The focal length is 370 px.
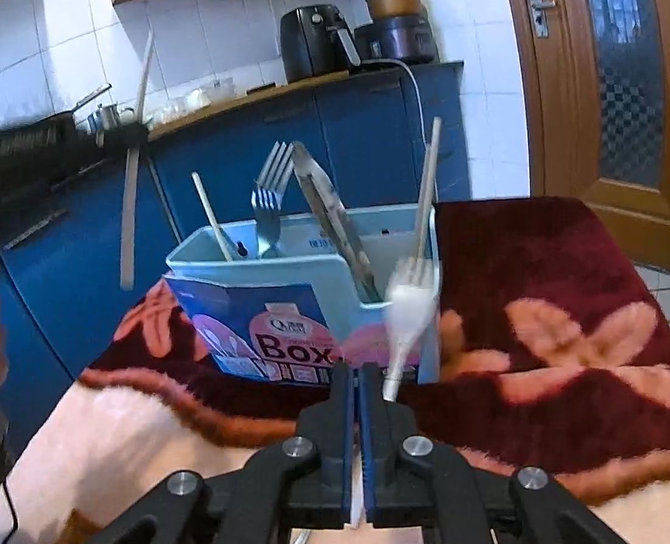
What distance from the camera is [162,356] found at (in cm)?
37.2

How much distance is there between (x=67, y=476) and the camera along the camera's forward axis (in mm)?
222

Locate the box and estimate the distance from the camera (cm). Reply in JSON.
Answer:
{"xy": [290, 295], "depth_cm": 21.1}

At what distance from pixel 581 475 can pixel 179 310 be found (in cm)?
41.9

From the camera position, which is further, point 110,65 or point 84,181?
point 110,65

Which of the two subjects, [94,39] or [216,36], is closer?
[94,39]

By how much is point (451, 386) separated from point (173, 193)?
0.708 meters

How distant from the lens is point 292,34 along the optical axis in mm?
1102

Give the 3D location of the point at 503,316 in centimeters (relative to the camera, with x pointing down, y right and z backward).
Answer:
(3.6, 13.9, -28.5)

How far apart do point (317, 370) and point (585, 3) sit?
1426 millimetres

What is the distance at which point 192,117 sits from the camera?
0.706 meters

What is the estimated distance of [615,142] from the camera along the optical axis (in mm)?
1006

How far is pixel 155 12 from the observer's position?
95.6 centimetres

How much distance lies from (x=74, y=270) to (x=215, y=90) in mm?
714

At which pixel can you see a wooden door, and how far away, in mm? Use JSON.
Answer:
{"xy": [624, 59], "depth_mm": 819}

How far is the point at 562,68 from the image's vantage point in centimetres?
100.9

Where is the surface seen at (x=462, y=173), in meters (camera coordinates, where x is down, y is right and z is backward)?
(-0.432, 0.550, -1.510)

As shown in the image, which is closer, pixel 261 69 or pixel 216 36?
pixel 216 36

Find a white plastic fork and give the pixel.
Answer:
[408,310]

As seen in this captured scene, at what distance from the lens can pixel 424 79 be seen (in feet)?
3.949
